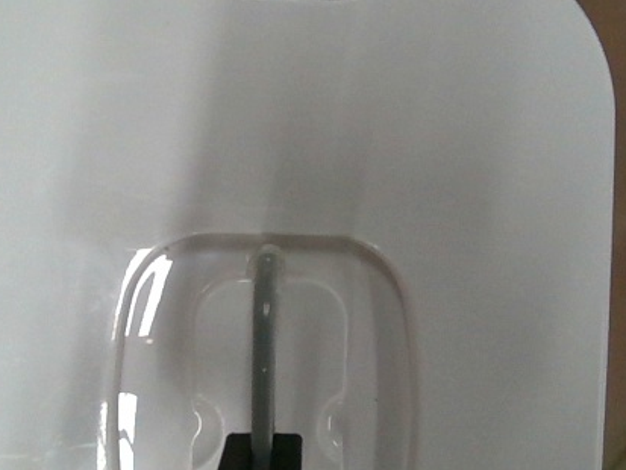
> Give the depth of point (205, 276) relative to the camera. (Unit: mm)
approx. 182 mm
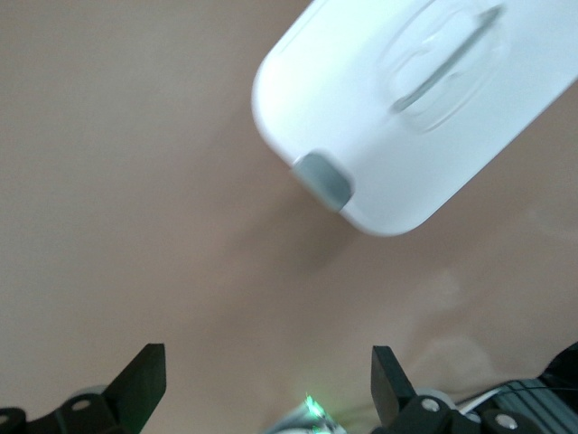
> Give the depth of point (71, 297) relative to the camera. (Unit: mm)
approx. 505 mm
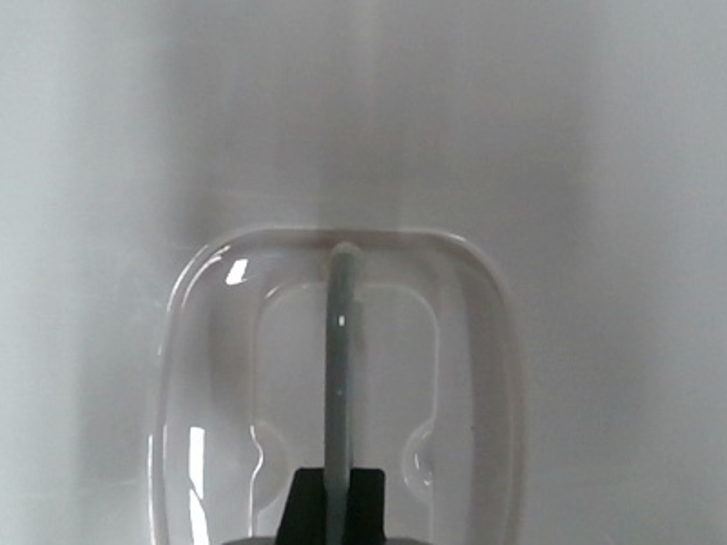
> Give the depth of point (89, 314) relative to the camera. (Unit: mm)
approx. 178 mm
